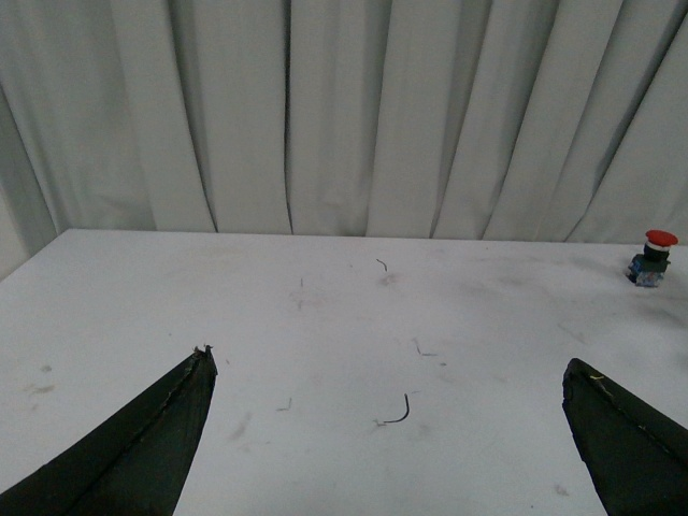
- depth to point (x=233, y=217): 67.6 cm
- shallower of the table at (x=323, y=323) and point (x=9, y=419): Point (x=9, y=419)
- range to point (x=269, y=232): 69.6 cm
